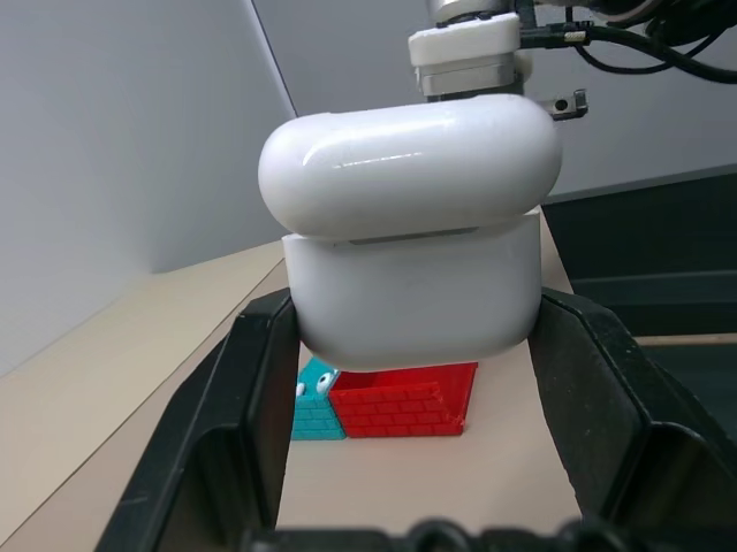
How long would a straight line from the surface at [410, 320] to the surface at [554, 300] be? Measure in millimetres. 28 mm
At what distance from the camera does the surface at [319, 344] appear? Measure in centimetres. 8.9 cm
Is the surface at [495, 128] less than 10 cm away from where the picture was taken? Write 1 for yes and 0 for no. 1
